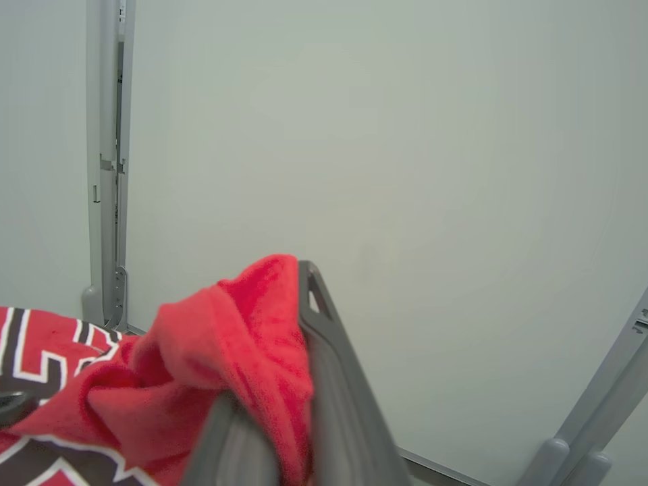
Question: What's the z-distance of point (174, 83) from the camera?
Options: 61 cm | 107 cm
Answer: 61 cm

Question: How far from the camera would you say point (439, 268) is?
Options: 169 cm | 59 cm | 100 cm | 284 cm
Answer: 59 cm

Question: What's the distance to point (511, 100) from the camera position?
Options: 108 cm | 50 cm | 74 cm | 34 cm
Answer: 50 cm

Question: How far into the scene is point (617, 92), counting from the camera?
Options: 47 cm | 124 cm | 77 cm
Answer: 47 cm

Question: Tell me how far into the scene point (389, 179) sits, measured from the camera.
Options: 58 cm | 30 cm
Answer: 58 cm

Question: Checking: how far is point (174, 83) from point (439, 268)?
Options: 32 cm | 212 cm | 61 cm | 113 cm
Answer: 61 cm

